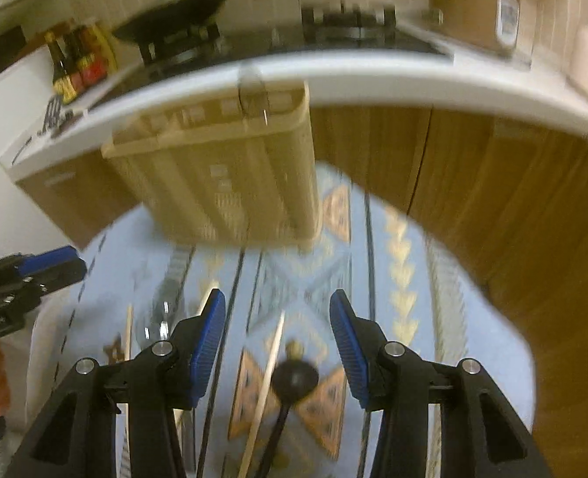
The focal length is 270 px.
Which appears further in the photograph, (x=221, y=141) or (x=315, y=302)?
(x=315, y=302)

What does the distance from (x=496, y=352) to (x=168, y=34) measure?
2.504 ft

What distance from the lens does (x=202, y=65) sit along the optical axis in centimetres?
38.7

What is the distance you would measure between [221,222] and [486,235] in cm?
69.8

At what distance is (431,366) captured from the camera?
6.8 cm

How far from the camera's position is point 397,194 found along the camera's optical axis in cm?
50.3

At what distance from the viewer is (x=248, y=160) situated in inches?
7.24

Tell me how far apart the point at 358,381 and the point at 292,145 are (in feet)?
0.48

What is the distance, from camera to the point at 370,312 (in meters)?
0.23

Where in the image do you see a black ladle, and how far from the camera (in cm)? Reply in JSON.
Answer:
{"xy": [294, 379], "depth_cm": 20.0}

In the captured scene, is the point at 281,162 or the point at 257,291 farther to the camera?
the point at 257,291

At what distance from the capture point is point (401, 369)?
0.216 feet

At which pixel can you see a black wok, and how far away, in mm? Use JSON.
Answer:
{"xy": [184, 13], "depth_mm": 376}

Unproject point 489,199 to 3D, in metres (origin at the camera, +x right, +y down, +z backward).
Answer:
(0.457, -0.087, -0.502)

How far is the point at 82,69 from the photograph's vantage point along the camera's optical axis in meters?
0.53

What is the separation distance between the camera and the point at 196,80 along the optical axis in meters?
0.35

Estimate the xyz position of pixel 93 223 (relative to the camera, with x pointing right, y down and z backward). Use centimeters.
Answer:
(-54.5, -3.9, -58.9)

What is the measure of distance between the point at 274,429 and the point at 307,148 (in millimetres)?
219

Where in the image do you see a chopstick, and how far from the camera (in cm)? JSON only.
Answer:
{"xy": [263, 404], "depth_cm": 19.1}

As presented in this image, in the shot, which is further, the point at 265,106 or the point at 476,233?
the point at 476,233
